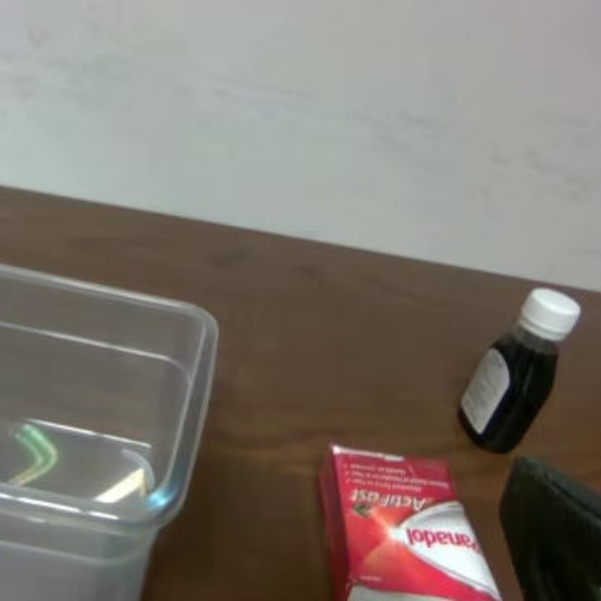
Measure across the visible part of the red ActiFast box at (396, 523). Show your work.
Real span: about 6.9 cm
Edges: (326, 523), (468, 523)
Span in the image = 468 - 326 = 142 px
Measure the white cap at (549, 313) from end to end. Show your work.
Real span: about 2.9 cm
Edges: (539, 335), (560, 293)
Span in the image = sqrt((560 - 539)^2 + (335 - 293)^2) = 47 px
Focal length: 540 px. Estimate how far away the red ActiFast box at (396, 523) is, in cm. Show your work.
Distance = focal length * real span / span in the image = 540 * 6.9 / 142 = 26.2 cm
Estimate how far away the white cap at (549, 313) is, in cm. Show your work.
Distance = focal length * real span / span in the image = 540 * 2.9 / 47 = 33.3 cm
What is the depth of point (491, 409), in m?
0.35
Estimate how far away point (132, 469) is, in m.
0.30
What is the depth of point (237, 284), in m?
0.51
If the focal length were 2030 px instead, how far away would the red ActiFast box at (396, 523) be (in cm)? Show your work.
Distance = focal length * real span / span in the image = 2030 * 6.9 / 142 = 98.6 cm
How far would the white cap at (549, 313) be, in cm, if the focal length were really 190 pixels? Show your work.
Distance = focal length * real span / span in the image = 190 * 2.9 / 47 = 11.7 cm
